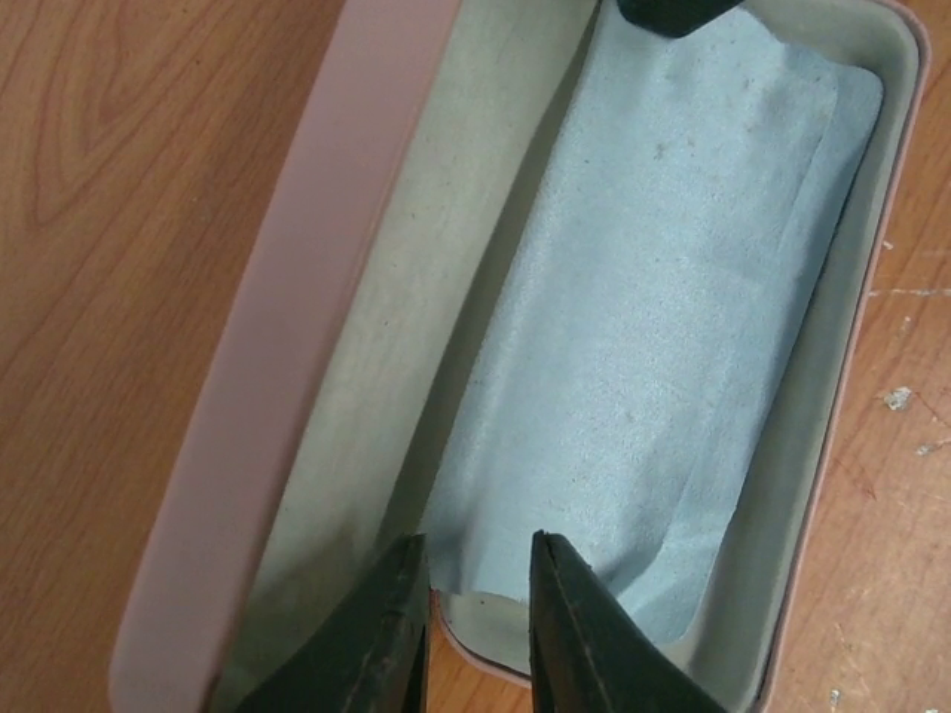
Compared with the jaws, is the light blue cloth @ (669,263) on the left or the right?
Right
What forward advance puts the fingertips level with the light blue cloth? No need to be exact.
6 centimetres
